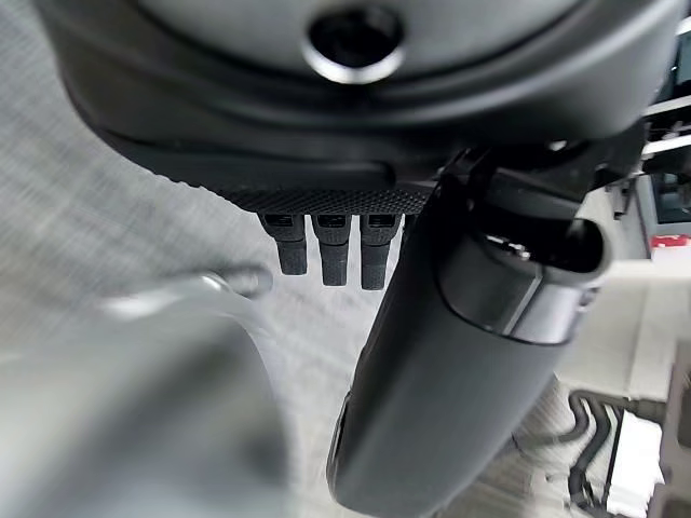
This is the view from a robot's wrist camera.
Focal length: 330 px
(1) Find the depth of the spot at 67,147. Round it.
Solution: about 20 inches
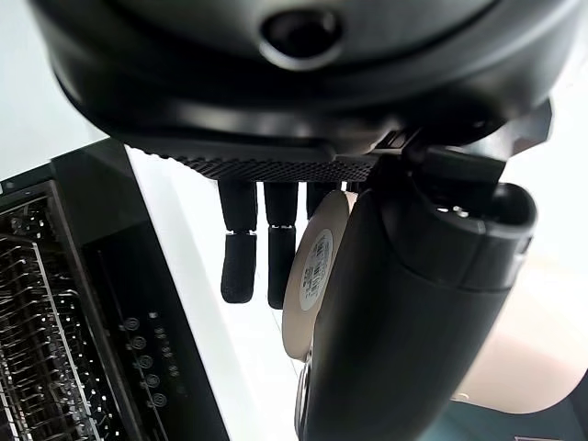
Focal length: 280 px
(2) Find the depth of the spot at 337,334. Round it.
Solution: about 3 inches
